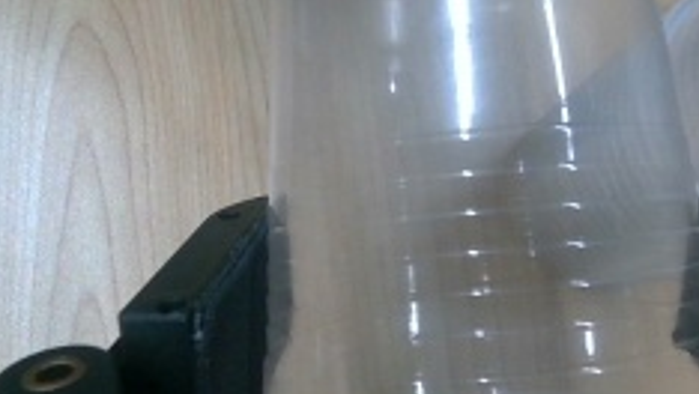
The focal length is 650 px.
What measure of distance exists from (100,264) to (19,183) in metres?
0.03

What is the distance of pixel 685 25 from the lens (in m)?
0.15

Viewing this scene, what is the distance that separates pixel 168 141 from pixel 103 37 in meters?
0.04

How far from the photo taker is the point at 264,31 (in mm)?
231

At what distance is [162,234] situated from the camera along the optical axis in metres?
0.21

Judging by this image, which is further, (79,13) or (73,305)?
(79,13)

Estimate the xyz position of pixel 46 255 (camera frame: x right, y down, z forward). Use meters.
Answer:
(-0.088, 0.017, 0.201)

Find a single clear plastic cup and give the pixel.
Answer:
[485,225]

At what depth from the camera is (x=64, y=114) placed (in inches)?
8.36

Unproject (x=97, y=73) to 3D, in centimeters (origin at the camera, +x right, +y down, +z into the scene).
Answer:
(-7.9, -3.9, 21.7)

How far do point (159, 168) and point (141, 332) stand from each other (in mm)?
154

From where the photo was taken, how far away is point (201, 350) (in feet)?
0.21

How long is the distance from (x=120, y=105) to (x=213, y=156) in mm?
33

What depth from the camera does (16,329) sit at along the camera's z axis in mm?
195

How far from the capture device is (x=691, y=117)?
13.8 centimetres

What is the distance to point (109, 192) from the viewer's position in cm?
20.9
